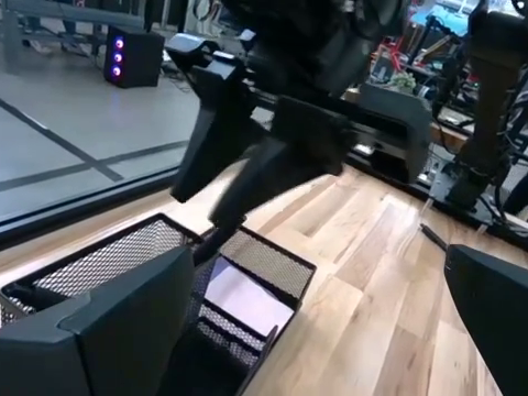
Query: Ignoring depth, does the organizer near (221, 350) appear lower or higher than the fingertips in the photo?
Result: In the photo, the organizer near (221, 350) appears lower than the fingertips.
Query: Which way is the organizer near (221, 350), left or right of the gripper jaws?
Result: In the photo, the organizer near (221, 350) is found to the left of the gripper.
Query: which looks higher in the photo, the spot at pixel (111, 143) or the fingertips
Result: The spot at pixel (111, 143) is higher in the photo.
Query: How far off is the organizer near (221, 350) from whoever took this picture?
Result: The distance between the lens and the organizer near (221, 350) is 26.6 cm.
